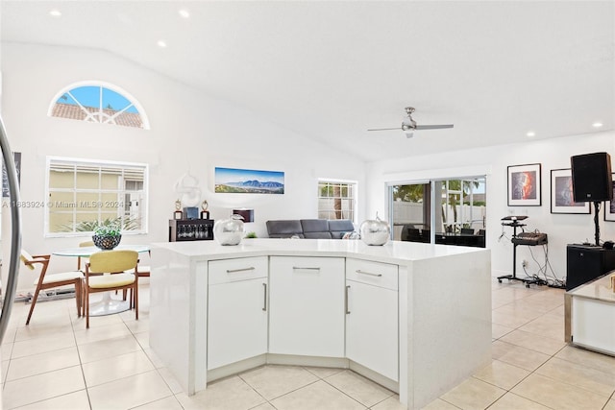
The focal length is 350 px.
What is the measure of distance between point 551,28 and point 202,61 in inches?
163

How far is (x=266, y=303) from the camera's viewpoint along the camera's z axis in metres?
2.37

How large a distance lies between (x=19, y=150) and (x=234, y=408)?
15.3 feet

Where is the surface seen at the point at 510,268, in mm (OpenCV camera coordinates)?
(3464, 1081, 5883)

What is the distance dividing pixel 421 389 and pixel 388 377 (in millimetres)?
191

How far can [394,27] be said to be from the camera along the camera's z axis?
347 cm

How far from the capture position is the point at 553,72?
3691 mm

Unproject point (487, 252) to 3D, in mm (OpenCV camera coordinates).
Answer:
(1286, 336, 2463)

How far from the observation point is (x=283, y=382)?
7.27 feet

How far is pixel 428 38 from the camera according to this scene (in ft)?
11.6

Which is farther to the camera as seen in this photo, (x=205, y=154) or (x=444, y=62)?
(x=205, y=154)

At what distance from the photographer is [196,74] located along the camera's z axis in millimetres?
5359

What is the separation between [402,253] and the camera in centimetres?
215

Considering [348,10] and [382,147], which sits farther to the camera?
[382,147]

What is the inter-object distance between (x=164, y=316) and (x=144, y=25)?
3.61 m

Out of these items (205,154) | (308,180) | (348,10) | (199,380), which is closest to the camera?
(199,380)

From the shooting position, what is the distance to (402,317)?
1.97m

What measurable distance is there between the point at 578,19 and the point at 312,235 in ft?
16.9

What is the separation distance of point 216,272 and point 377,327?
1.05 metres

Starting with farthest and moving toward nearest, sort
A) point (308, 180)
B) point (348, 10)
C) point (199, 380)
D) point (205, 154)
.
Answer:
point (308, 180)
point (205, 154)
point (348, 10)
point (199, 380)

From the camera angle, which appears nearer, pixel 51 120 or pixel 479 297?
pixel 479 297

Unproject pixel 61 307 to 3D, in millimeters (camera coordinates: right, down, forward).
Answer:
(-2830, 1185, 3979)

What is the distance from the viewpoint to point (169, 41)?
4.51 meters
